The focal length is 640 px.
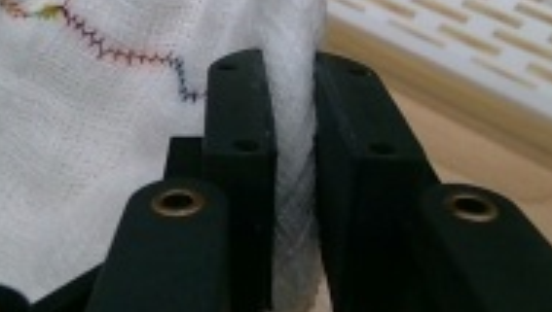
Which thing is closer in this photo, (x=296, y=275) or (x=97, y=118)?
(x=296, y=275)

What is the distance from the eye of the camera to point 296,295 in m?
0.093

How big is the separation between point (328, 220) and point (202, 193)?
23 mm

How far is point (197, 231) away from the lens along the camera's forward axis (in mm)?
65

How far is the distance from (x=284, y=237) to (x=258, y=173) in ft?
0.069

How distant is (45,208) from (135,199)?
50 mm

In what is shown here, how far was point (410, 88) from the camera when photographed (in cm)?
21.8

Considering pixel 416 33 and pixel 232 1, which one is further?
pixel 416 33

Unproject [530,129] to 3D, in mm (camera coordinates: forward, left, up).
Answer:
(200, -77, 9)

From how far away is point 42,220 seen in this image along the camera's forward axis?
4.39 inches

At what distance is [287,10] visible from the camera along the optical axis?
0.387ft

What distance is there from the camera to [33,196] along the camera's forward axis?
0.115 m

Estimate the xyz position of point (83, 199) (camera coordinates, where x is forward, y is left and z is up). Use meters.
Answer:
(0.111, 0.034, -0.008)

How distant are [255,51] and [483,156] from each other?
4.62 inches

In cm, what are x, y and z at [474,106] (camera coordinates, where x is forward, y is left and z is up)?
(20.7, -6.3, 1.6)

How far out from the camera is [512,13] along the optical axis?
0.735 feet

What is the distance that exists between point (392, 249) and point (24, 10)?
0.097m

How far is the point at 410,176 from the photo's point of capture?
0.250 ft

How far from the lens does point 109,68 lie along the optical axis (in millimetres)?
122

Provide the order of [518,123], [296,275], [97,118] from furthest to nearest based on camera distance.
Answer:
[518,123], [97,118], [296,275]

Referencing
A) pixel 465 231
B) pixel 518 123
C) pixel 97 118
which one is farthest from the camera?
pixel 518 123
